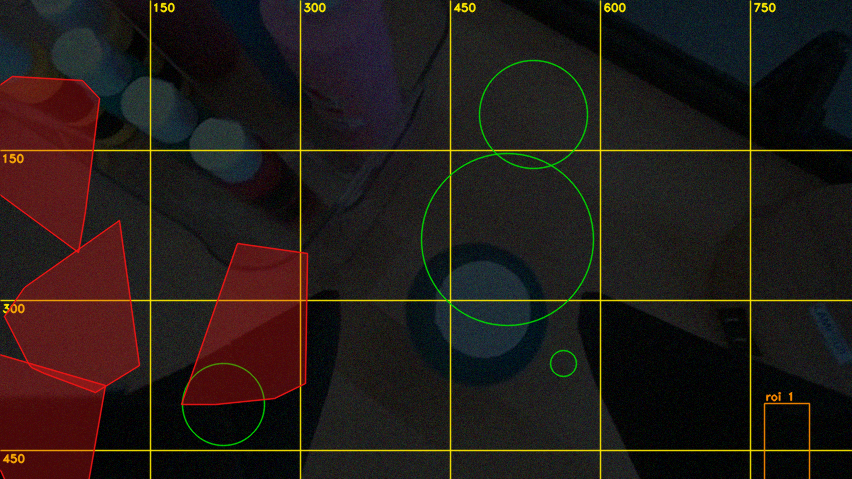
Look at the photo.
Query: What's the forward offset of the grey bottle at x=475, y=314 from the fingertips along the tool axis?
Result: Roughly 1.2 centimeters.
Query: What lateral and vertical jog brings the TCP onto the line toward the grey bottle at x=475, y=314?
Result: Approximately 0.4 centimeters right and 0.8 centimeters down.
